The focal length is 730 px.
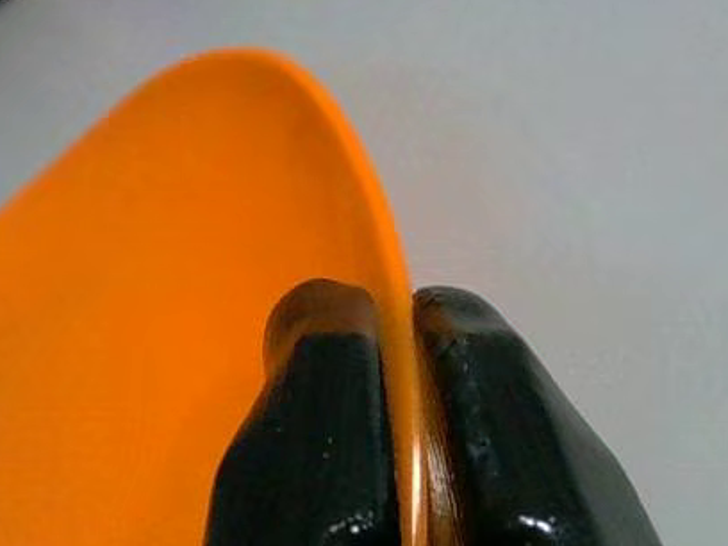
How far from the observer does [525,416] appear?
6.7 centimetres

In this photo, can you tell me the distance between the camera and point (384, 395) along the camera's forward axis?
0.073 metres

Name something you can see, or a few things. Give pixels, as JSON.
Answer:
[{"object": "plate", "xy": [124, 368]}]

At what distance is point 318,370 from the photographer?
0.240ft

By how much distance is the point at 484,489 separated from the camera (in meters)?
0.062

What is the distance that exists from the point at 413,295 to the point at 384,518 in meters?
0.035

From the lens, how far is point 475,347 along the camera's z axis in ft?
0.245

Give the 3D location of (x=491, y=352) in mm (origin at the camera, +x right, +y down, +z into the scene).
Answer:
(13, 8, 74)

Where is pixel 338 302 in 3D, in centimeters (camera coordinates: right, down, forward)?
(-0.3, 0.4, 8.7)

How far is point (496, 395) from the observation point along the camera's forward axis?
6.9cm

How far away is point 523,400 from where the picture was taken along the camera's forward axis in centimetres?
6.9

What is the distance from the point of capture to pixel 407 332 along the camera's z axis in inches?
3.35
